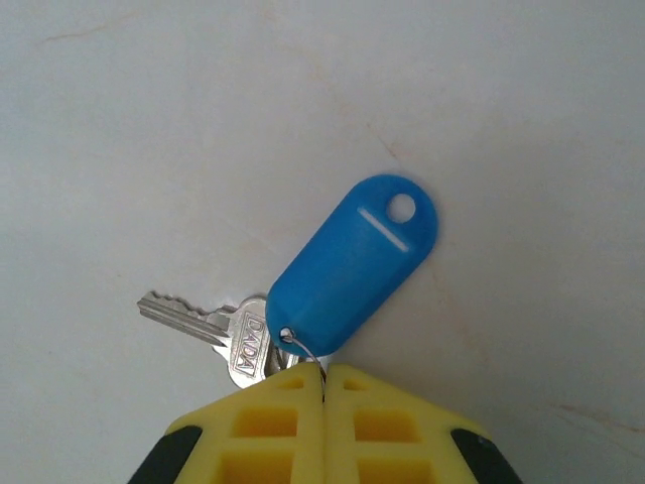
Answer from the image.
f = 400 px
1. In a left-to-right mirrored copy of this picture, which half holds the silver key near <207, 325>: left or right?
right
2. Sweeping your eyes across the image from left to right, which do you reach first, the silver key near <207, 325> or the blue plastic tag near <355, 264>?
the silver key
